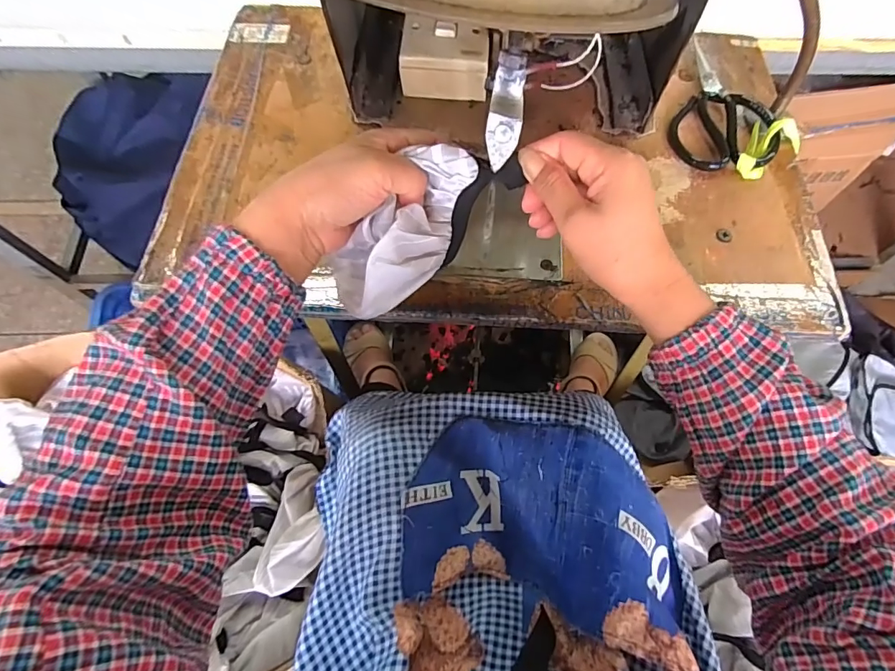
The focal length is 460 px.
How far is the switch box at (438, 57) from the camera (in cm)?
46.6
